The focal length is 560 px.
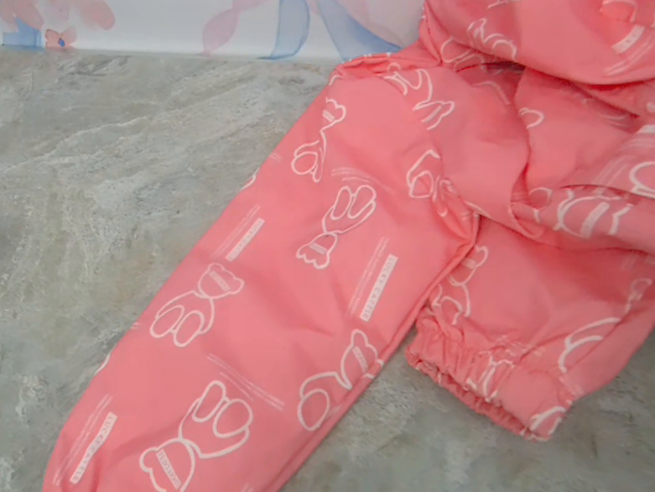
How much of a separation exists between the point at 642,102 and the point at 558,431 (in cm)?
17.0

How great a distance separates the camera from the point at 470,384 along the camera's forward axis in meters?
0.32

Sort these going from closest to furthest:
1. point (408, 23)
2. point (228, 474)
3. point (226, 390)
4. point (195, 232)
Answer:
point (228, 474)
point (226, 390)
point (195, 232)
point (408, 23)

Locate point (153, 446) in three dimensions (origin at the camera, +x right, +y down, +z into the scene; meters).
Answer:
(-0.092, 0.098, 0.277)

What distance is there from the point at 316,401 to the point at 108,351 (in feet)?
0.45

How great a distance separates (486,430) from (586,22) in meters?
0.21

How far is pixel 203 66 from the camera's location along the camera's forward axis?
52.7 cm

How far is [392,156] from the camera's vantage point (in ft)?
1.36

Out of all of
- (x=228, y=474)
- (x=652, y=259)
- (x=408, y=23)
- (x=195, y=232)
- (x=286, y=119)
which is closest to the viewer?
(x=228, y=474)

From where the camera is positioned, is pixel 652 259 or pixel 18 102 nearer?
pixel 652 259

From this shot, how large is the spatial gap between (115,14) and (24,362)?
1.182 feet

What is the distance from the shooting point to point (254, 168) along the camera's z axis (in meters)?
0.44

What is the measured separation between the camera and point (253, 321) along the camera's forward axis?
333 mm

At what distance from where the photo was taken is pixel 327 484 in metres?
0.30

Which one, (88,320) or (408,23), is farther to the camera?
(408,23)

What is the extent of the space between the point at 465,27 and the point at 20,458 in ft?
1.27

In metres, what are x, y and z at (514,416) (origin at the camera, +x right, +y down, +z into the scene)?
(0.091, 0.082, 0.308)

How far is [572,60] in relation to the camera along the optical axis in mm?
350

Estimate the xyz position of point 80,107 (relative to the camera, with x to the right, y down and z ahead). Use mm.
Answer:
(-230, -119, 489)

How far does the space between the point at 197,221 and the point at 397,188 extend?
14.3 centimetres

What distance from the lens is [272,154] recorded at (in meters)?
0.46

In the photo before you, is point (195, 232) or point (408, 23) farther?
point (408, 23)

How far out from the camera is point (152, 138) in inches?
18.32
